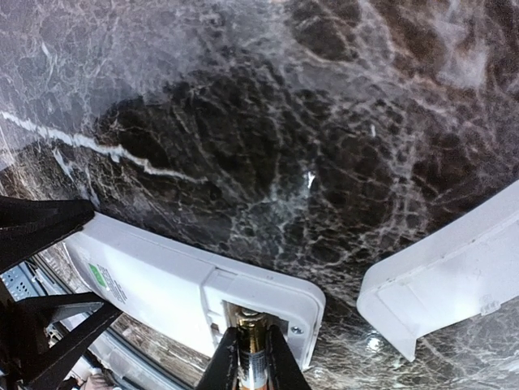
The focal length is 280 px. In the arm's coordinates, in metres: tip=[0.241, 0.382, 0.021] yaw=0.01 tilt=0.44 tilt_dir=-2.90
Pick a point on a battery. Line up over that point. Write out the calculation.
Battery: at (253, 377)
Spot straight below the gripper: (252, 336)
Offset right in the image ≈ 0.005 m
Offset up in the image ≈ -0.011 m
Image right, in the arm's axes = (cos(yaw), sin(yaw)) = (cos(0.01), sin(0.01)) = (1.000, 0.010)
Image up, in the arm's axes = (-sin(yaw), cos(yaw)) = (-0.010, 1.000)
Move = offset right × image right + offset up × image up = 0.005 × (1.000, 0.010) + (-0.011) × (-0.010, 1.000) = (0.005, -0.011) m
Goal = tip + move = (0.241, 0.382) + (0.005, -0.011) = (0.246, 0.371) m
Length of the move = √(0.005² + (-0.011)²) = 0.012 m
Already lined up (within 0.02 m)? 0.012 < 0.02, so yes
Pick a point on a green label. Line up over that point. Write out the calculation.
Green label: at (96, 272)
Spot straight below the gripper: (252, 336)
Offset right in the image ≈ -0.079 m
Offset up in the image ≈ 0.003 m
Image right, in the arm's axes = (cos(yaw), sin(yaw)) = (cos(0.01), sin(0.01)) = (1.000, 0.010)
Image up, in the arm's axes = (-sin(yaw), cos(yaw)) = (-0.010, 1.000)
Move = offset right × image right + offset up × image up = -0.079 × (1.000, 0.010) + 0.003 × (-0.010, 1.000) = (-0.079, 0.002) m
Goal = tip + move = (0.241, 0.382) + (-0.079, 0.002) = (0.162, 0.384) m
Length of the move = √((-0.079)² + 0.002²) = 0.079 m
Already lined up (within 0.02 m)? 0.079 ≥ 0.02, so no
